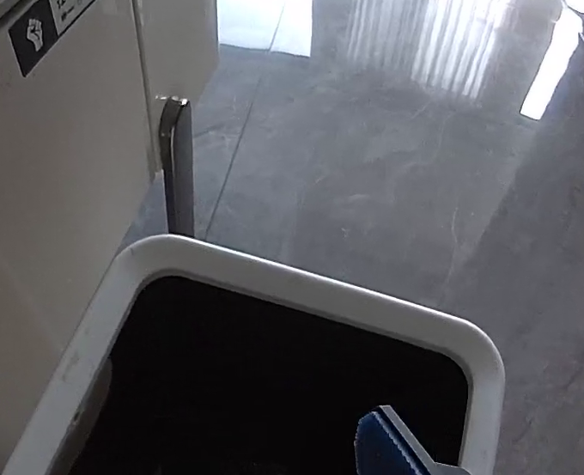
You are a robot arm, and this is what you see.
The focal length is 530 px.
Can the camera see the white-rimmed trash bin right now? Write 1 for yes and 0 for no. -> 1
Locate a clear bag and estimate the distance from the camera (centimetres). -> I don't see any clear bag in this image.
